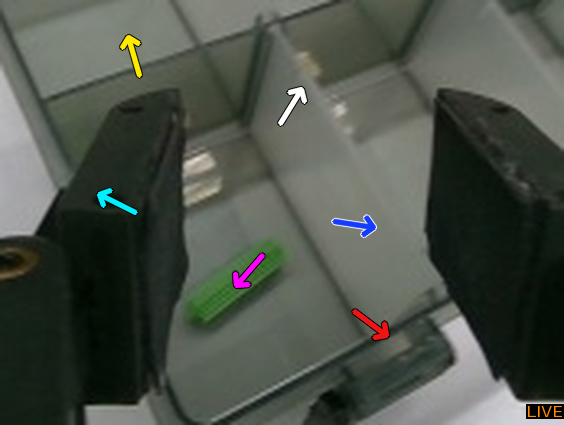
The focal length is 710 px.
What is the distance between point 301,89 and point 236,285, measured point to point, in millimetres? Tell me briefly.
Between point 301,89 and point 236,285, the distance is 45 mm.
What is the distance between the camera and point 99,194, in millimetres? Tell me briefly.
The image puts point 99,194 at a depth of 77 mm.
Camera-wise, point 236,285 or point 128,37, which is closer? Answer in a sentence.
Between point 236,285 and point 128,37, the one closer to the camera is point 236,285.
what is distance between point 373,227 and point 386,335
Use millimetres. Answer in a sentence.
The actual distance between point 373,227 and point 386,335 is close to 23 mm.
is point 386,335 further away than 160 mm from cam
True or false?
False.
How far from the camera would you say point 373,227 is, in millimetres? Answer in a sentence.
From the viewpoint of this photo, point 373,227 is 136 mm away.
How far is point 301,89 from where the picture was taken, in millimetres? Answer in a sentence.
Seen from the camera, point 301,89 lies at a depth of 140 mm.
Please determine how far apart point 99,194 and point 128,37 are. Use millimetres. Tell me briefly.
Going straight from point 99,194 to point 128,37 covers 114 mm.
